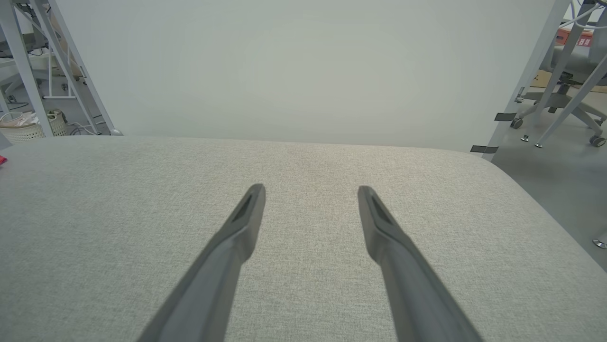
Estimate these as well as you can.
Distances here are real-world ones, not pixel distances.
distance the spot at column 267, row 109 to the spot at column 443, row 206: 49.4 centimeters
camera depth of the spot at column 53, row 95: 188.9 centimeters
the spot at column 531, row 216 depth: 31.4 centimeters
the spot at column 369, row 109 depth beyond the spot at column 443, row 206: 28.1 centimeters
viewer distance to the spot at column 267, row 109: 64.9 centimeters
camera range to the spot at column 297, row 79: 58.7 centimeters
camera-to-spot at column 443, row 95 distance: 54.9 centimeters
